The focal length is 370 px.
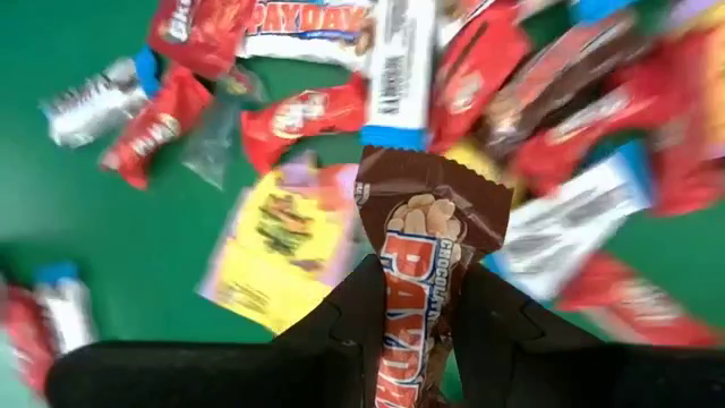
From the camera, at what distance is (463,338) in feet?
0.262

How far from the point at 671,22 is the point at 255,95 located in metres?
0.219

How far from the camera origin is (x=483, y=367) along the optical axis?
0.069 m

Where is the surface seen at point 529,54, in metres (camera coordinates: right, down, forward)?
(0.080, -0.075, 0.179)

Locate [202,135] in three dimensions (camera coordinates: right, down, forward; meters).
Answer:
(-0.103, -0.046, 0.230)

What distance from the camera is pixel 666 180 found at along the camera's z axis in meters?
0.177

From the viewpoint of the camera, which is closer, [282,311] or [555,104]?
[555,104]

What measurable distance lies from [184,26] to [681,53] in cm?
26.3

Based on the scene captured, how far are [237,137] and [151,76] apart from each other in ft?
0.224

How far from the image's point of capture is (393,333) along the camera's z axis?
87mm

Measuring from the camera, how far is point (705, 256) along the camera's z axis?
18.9 cm

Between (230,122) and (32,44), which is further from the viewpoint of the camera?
(32,44)

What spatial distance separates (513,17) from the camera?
17.4 centimetres

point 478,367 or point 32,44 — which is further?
point 32,44

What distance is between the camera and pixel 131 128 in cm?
22.3

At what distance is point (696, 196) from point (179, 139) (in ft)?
0.950

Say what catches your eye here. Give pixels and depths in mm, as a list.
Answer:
- brown bar [427, 243]: 85 mm

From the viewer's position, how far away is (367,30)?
194 millimetres
